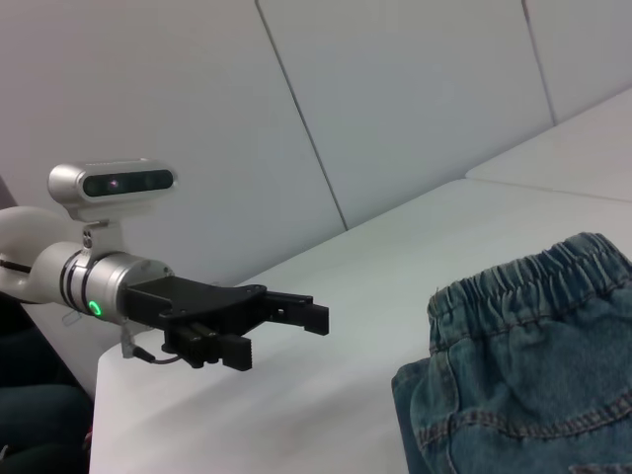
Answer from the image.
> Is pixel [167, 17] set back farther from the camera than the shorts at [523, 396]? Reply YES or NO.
YES
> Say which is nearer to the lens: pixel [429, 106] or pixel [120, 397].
pixel [120, 397]
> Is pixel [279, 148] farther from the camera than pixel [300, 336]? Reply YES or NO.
YES
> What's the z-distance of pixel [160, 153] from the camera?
approximately 81.5 cm
